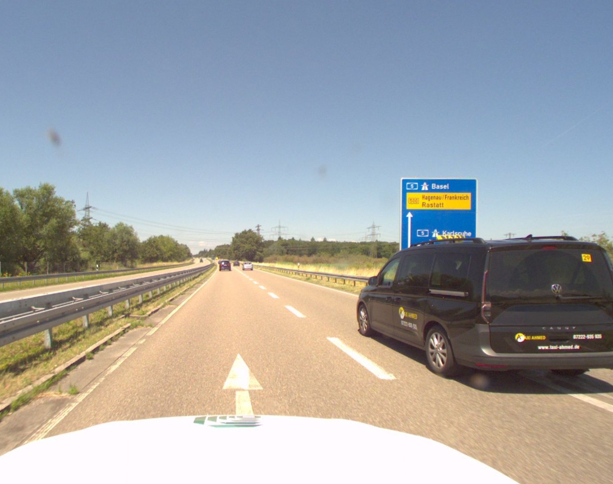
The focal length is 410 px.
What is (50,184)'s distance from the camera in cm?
4749

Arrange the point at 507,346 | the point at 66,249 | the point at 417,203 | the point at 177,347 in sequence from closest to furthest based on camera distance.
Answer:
the point at 507,346 < the point at 177,347 < the point at 417,203 < the point at 66,249

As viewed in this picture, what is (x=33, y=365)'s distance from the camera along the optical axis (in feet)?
16.4

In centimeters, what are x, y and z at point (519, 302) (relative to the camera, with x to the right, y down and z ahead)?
(203, 61, 459)

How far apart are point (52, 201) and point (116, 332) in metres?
47.0

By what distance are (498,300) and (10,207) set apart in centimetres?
4380

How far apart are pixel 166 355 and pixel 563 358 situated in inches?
197

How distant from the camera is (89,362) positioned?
18.8ft

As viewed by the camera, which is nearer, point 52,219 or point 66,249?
point 66,249

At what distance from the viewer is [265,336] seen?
8199mm

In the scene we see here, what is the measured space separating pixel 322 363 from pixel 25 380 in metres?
4.01

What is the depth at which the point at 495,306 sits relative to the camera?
480 centimetres

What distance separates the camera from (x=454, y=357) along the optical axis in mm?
5572

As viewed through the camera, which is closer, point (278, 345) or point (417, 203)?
point (278, 345)

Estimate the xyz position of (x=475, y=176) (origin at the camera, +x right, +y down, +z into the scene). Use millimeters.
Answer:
(7064, -2757, 20128)

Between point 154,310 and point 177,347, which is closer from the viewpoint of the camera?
point 177,347

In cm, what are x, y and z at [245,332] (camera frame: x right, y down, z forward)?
(-134, 190, 861)

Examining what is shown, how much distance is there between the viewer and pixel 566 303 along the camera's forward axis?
4348 mm

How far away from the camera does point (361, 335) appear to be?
855cm

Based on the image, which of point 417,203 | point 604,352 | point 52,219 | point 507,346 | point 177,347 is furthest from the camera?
point 52,219

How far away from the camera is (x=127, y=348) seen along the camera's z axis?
266 inches

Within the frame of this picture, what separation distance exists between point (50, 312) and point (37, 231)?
49239 mm

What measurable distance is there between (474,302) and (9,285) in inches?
1136
